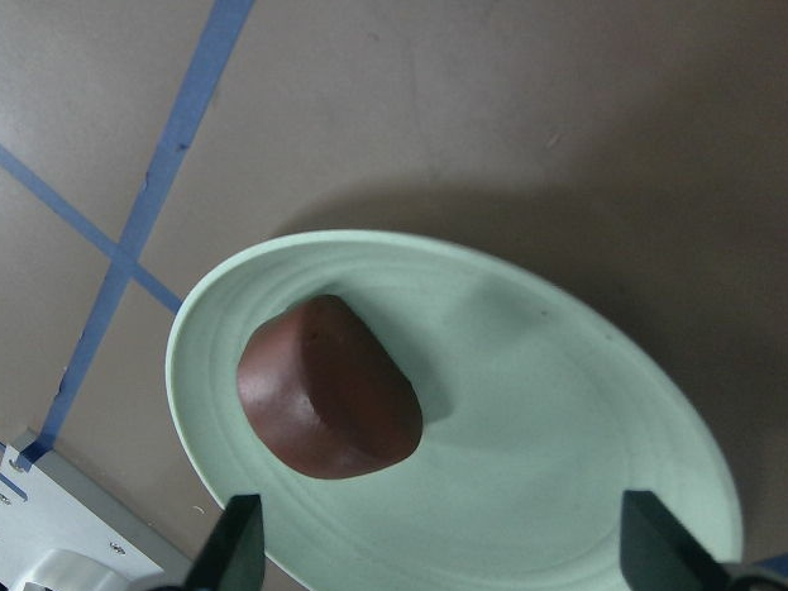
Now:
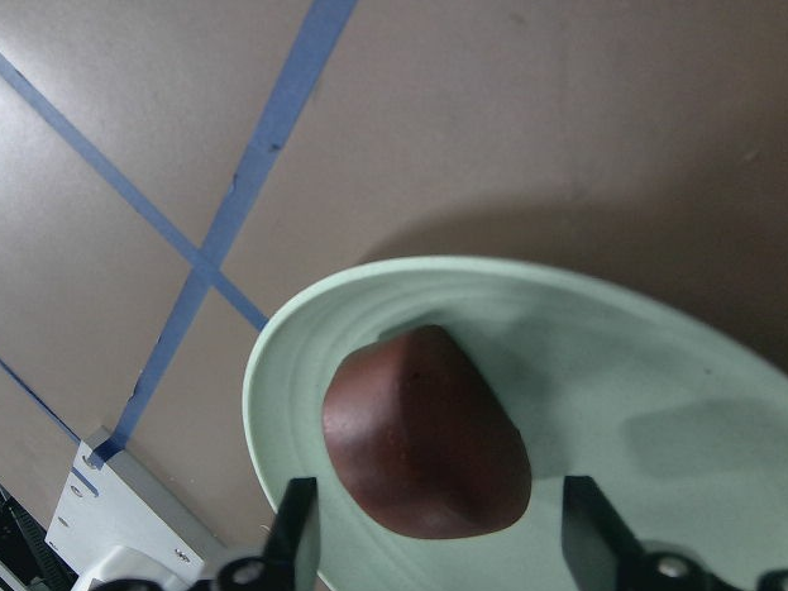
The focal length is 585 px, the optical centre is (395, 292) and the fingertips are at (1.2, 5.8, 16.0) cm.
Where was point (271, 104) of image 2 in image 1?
[176, 109]
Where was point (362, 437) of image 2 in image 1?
[271, 391]
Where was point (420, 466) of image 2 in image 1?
[324, 414]
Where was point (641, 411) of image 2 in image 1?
[501, 352]
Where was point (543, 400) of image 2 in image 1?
[425, 351]
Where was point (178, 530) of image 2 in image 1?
[112, 523]
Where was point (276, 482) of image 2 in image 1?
[203, 454]
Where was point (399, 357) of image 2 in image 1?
[300, 322]
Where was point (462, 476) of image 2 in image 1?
[360, 418]
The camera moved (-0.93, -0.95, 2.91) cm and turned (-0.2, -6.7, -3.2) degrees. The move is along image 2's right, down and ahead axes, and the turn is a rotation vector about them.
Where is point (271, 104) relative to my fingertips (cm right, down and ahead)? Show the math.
Match in image 1: (176, 109)
Lens distortion: small
Corrected for the turn = (176, 109) rotated by (0.2, 6.7, 3.2) degrees = (261, 103)
Disparity in x = 261 - 271 = -10 px
Pixels from centre = 261 - 395 = -134 px
Depth = (focal length · move right - pixels from centre · move ahead) / disparity = (585 · (-0.93) - (-134) · 2.91) / (-10) = (-544.05 - (-389.94)) / (-10) = -154.11 / (-10) = 15.4 cm
Right of the camera = (x - centre x) · depth / focal length = (271 - 395) · 15.4 / 585 = -3.3 cm
Down from the camera = (y - centre y) · depth / focal length = (104 - 292) · 15.4 / 585 = -4.9 cm
From the fingertips = (right, down, depth) - fingertips = (-3.3, -4.9, 15.4) - (1.2, 5.8, 16.0) = (-4.5, -10.7, -0.6) cm
Would closing now pinch that exact spot? no
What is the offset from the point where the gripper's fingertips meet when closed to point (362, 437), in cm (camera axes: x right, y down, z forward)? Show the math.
Match in image 1: (271, 391)
Lens distortion: small
Corrected for the turn = (271, 391) rotated by (0.2, 6.7, 3.2) degrees = (336, 382)
Disparity in y = 382 - 437 = -55 px
Pixels from centre = 382 - 292 = 90 px
Depth = (focal length · move down - pixels from centre · move ahead) / disparity = (585 · (-0.95) - 90 · 2.91) / (-55) = (-555.75 - 261.9) / (-55) = -817.65 / (-55) = 14.9 cm
Right of the camera = (x - centre x) · depth / focal length = (362 - 395) · 14.9 / 585 = -0.8 cm
Down from the camera = (y - centre y) · depth / focal length = (437 - 292) · 14.9 / 585 = 3.7 cm
From the fingertips = (right, down, depth) - fingertips = (-0.8, 3.7, 14.9) - (1.2, 5.8, 16.0) = (-2.0, -2.1, -1.1) cm
Would closing now pinch that exact spot? no
